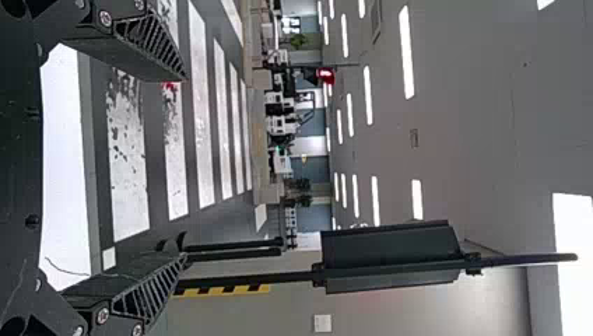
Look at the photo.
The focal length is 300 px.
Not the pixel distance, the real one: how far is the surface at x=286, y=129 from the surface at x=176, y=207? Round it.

~744 cm

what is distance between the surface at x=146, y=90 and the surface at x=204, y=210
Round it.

~150 cm

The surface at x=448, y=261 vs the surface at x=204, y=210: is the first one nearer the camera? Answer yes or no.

yes

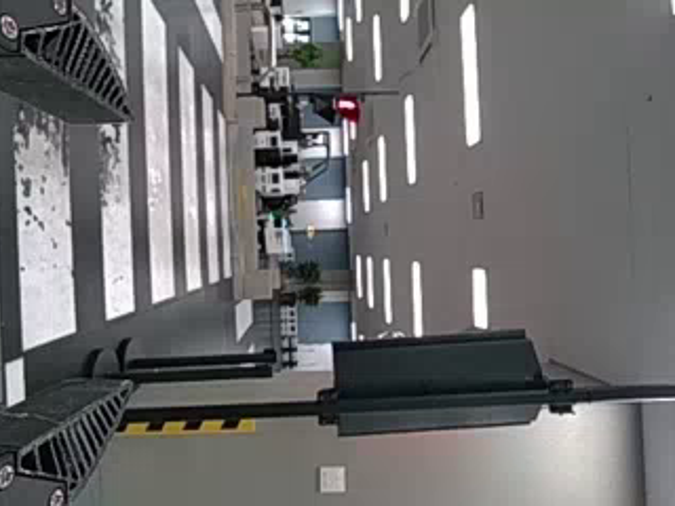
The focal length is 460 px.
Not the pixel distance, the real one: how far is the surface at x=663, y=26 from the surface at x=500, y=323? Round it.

~243 cm

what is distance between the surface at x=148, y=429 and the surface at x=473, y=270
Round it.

~331 cm

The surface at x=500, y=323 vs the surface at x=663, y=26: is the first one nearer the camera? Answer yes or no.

no

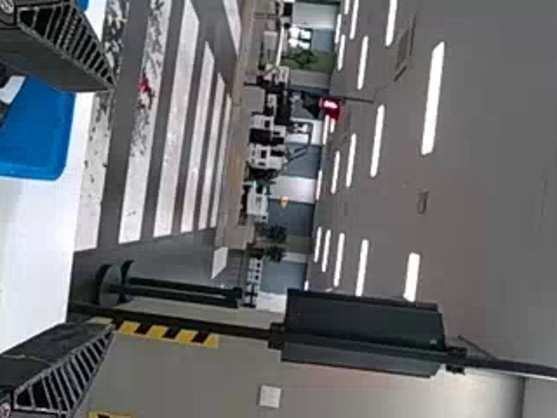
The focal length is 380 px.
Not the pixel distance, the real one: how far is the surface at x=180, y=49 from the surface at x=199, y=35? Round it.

~69 cm

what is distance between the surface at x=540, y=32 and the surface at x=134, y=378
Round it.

~355 cm

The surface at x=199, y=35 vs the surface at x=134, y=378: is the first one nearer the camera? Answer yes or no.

no

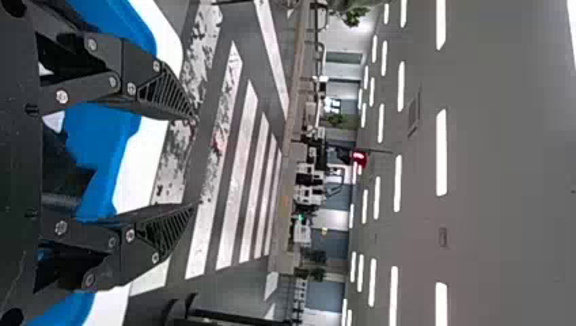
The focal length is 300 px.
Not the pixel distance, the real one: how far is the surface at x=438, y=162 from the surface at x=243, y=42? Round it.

~323 cm

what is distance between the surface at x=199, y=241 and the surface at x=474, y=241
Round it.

~284 cm

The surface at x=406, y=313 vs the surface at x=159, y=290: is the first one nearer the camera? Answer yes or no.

no

